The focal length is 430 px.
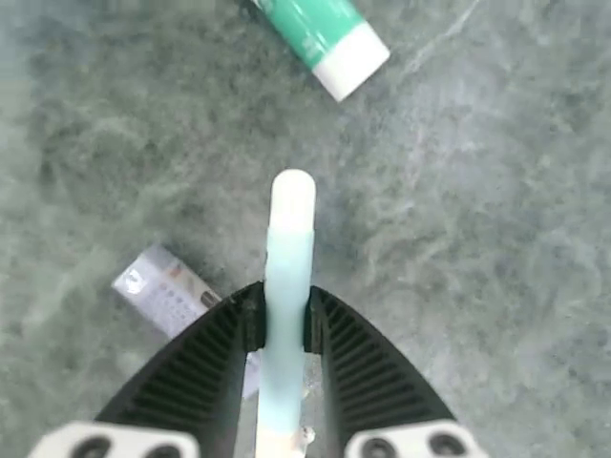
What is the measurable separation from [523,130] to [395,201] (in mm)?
48

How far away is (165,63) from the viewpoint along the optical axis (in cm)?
13.5

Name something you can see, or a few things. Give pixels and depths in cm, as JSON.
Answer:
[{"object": "pale mint stick", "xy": [288, 239], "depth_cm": 12.0}]

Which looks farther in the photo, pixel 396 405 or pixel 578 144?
pixel 578 144

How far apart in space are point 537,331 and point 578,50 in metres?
0.10

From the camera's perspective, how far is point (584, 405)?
0.551 feet

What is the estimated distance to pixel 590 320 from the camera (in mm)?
160

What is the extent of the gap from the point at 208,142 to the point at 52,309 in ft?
0.27

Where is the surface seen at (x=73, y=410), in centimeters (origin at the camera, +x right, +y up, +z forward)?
(-9.2, -6.9, 16.4)

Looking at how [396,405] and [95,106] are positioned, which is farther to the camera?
[95,106]

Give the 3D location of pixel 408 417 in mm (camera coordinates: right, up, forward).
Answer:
(17, -36, 82)

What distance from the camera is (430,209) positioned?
0.15m

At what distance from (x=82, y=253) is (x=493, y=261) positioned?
0.14 m

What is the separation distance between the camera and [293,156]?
0.14 m

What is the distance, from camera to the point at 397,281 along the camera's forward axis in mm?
155

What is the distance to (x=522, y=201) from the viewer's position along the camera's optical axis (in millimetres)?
149

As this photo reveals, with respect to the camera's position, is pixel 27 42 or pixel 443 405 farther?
pixel 27 42

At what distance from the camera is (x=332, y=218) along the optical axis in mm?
148
